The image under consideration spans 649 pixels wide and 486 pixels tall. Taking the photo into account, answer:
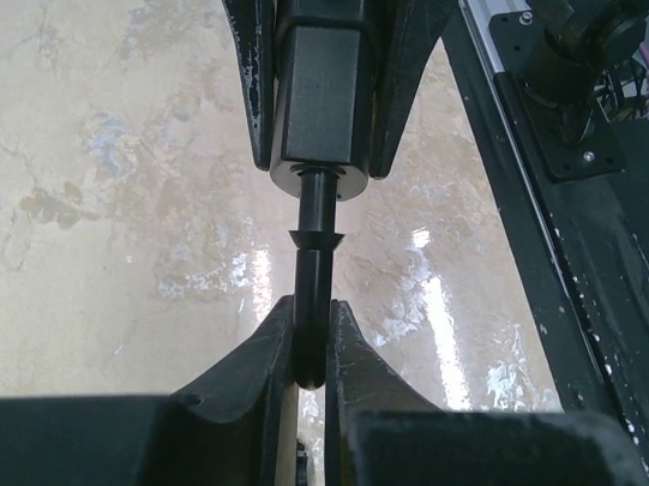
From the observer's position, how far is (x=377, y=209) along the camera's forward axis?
1.326 ft

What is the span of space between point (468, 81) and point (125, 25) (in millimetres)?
367

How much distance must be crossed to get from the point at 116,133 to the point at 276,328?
398mm

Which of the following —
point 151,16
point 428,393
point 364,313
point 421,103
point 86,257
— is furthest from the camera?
point 151,16

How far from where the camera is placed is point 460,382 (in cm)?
34.6

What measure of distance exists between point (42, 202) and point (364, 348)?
1.353 ft

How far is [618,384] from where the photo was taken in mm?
336

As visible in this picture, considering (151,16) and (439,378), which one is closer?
(439,378)

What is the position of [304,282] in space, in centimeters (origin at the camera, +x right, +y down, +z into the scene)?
(-0.5, 1.0, 11.4)

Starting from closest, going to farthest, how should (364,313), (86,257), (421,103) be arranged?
(364,313), (86,257), (421,103)

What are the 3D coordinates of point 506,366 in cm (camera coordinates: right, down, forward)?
(13.8, 9.3, 34.9)

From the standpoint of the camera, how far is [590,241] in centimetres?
38.0

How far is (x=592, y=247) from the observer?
1.240 feet

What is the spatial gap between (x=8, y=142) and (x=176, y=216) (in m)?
0.19

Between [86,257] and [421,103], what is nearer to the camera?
[86,257]

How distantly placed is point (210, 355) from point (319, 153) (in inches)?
11.39

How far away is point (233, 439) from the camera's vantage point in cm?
5.1

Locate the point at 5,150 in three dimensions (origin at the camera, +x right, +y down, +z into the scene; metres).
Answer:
(-0.298, -0.086, 0.442)

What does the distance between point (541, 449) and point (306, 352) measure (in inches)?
3.36

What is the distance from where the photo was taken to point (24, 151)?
1.444 ft

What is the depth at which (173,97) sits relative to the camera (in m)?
0.46

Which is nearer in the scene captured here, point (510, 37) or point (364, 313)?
point (364, 313)

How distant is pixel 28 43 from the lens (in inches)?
19.49
